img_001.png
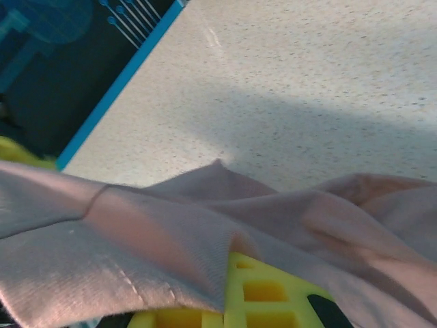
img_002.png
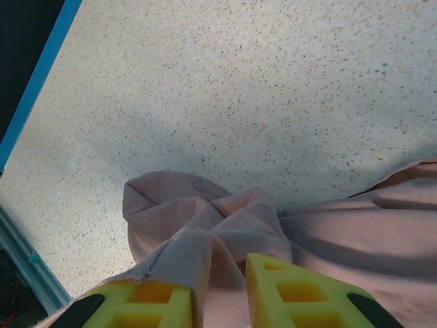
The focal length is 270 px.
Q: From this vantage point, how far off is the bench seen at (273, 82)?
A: 0.316 meters
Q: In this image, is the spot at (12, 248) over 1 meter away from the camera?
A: nope
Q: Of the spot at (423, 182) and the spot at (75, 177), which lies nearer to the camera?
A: the spot at (423, 182)
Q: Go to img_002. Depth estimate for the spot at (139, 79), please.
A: 0.427 meters
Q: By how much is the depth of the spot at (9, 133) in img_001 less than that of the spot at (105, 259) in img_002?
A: 0.245 meters
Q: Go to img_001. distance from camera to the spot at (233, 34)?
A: 0.534 meters
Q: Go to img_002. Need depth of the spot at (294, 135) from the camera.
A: 0.292 meters
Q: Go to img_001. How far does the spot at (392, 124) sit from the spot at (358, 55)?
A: 0.121 meters
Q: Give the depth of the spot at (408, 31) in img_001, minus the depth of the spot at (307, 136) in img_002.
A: 0.059 meters
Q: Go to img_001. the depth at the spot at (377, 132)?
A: 0.305 meters
